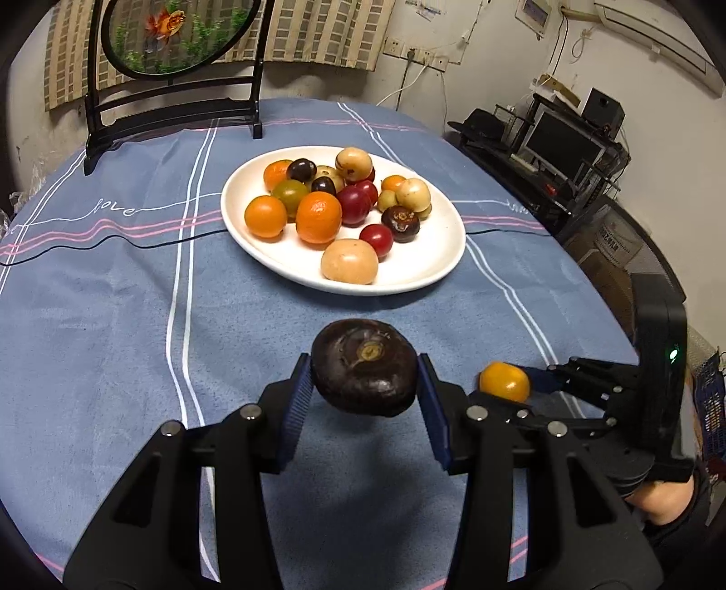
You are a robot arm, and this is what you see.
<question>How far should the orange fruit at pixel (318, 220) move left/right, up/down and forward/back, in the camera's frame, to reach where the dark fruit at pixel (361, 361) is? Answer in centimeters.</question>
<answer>right by 3.6 cm / down by 8.5 cm / back by 12.0 cm</answer>
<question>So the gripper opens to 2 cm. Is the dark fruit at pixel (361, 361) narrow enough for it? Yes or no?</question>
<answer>no</answer>
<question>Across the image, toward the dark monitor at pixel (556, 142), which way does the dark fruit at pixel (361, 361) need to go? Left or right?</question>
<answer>right</answer>
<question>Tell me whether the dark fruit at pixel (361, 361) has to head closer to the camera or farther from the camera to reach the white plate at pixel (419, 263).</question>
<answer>farther</answer>
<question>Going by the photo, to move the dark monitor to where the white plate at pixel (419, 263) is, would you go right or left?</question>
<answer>left</answer>
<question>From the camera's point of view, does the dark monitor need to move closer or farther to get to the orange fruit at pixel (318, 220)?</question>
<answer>closer</answer>
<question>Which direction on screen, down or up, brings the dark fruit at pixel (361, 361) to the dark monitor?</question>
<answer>up</answer>
